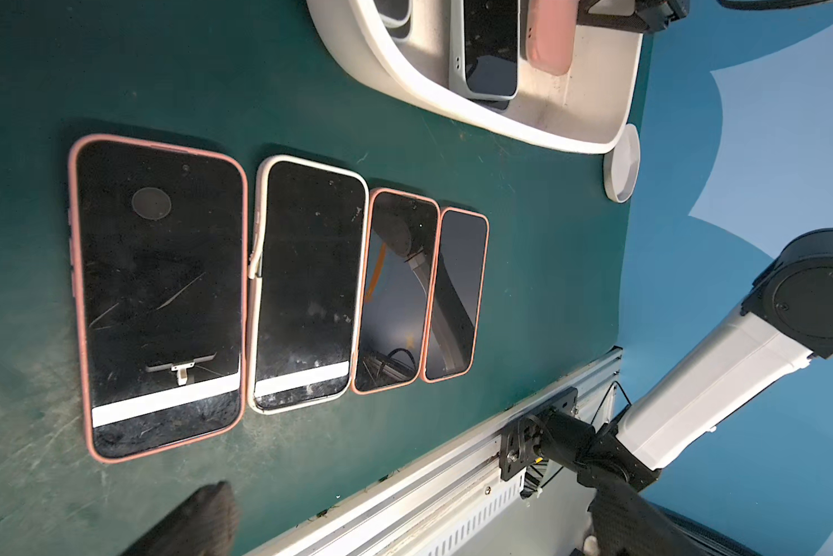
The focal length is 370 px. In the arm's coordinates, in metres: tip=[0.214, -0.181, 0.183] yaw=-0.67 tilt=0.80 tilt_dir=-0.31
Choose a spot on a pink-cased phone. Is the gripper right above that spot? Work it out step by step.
Pink-cased phone: pixel (85, 141)
Going straight down, the gripper lands at: (215, 318)
Gap right in the picture ≈ -0.043 m
Gap up in the picture ≈ 0.087 m
Picture right, in the arm's axes = (cos(yaw), sin(yaw)) = (cos(-0.67), sin(-0.67)) = (0.784, -0.621)
Picture up, in the arm's axes = (-sin(yaw), cos(yaw)) = (0.621, 0.784)
Move = gap right * picture right + gap up * picture up = -0.043 * (0.784, -0.621) + 0.087 * (0.621, 0.784) = (0.020, 0.095) m
Target = tip + move = (0.214, -0.181) + (0.020, 0.095) = (0.234, -0.086) m
Distance to move = sqrt(0.020^2 + 0.095^2) = 0.097 m
Lined up (within 0.02 m)? 0.097 >= 0.02, so no
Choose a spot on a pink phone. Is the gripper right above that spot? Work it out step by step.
Pink phone: pixel (462, 227)
Going straight down, the gripper lands at: (215, 318)
Gap right in the picture ≈ 0.212 m
Gap up in the picture ≈ 0.032 m
Picture right, in the arm's axes = (cos(yaw), sin(yaw)) = (cos(-0.67), sin(-0.67)) = (0.784, -0.621)
Picture up, in the arm's axes = (-sin(yaw), cos(yaw)) = (0.621, 0.784)
Move = gap right * picture right + gap up * picture up = 0.212 * (0.784, -0.621) + 0.032 * (0.621, 0.784) = (0.186, -0.107) m
Target = tip + move = (0.214, -0.181) + (0.186, -0.107) = (0.400, -0.288) m
Distance to move = sqrt(0.186^2 + (-0.107)^2) = 0.215 m
Lined up (within 0.02 m)? 0.215 >= 0.02, so no
